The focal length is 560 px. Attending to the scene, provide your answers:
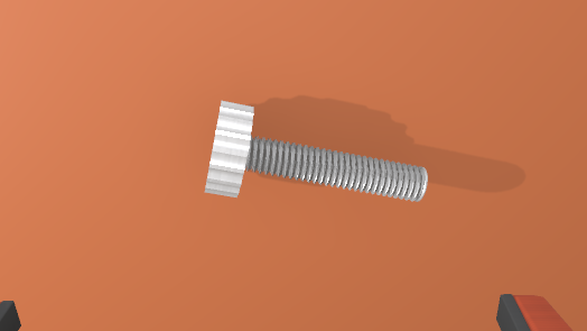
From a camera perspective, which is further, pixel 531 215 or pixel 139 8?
pixel 531 215

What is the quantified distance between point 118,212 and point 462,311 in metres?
0.179

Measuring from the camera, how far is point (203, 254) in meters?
0.267

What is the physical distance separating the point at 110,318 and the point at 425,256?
156 millimetres

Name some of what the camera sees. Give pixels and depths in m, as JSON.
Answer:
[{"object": "bolt", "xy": [300, 162], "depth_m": 0.231}]

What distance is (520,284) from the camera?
288mm

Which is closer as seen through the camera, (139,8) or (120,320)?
(139,8)

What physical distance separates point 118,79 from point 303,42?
0.263ft

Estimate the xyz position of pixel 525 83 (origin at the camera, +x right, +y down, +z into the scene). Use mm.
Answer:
(107, -38, 256)

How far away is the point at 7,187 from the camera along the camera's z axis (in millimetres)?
249

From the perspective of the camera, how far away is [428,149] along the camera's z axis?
0.261 metres

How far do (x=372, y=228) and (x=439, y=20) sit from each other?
0.331ft

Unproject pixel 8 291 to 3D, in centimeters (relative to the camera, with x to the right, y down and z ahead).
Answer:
(-13.2, 5.8, 26.3)

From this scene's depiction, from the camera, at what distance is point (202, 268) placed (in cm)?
26.9

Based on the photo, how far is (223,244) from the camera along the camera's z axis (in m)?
0.266

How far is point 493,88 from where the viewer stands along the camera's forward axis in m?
0.255

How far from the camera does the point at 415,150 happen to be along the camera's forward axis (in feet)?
0.855
